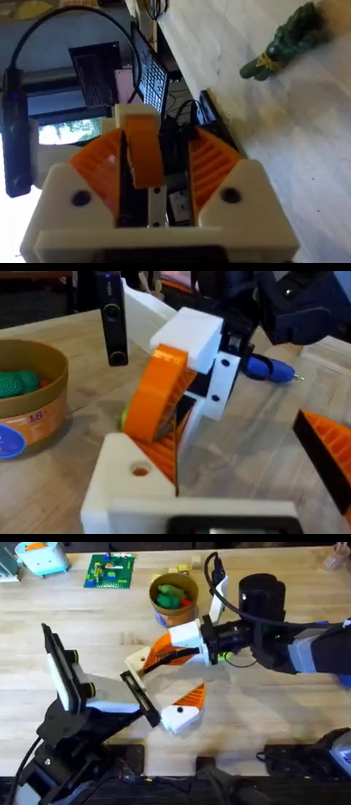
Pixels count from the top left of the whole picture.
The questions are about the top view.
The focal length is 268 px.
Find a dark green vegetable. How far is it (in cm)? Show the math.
Pixel: (284, 40)
Endpoints: (239, 71), (322, 18)
Apparent size = √((322 - 239)² + (71 - 18)²) = 98 px
Actual size ≈ 9.4 cm
Distance = focal length · actual size / apparent size = 268 · 9.4 / 98 = 25.7 cm
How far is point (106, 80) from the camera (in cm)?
281.9
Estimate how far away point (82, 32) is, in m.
3.629
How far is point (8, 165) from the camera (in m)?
0.312
